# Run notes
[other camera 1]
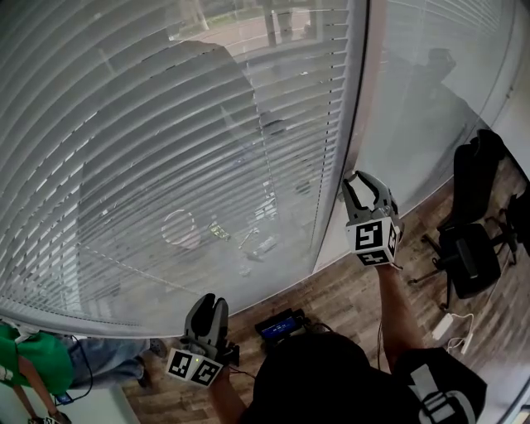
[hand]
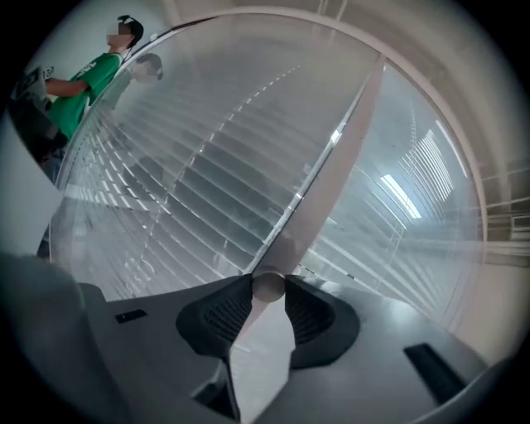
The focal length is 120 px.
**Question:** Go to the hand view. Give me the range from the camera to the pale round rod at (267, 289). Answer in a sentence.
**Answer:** The distance between the lens and the pale round rod at (267, 289) is 9.9 cm.

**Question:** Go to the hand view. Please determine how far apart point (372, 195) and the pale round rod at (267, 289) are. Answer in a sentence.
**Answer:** The real-world distance between point (372, 195) and the pale round rod at (267, 289) is approximately 16.8 cm.

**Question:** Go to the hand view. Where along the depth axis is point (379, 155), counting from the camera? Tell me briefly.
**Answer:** Point (379, 155) appears at a camera distance of 13.2 cm.

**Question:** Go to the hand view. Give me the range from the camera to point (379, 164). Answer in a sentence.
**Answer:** The distance from the camera to point (379, 164) comes out to 13.2 cm.

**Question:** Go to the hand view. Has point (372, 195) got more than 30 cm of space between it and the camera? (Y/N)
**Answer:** N.

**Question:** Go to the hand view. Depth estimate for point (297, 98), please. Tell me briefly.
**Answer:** Point (297, 98) appears at a camera distance of 14.4 cm.

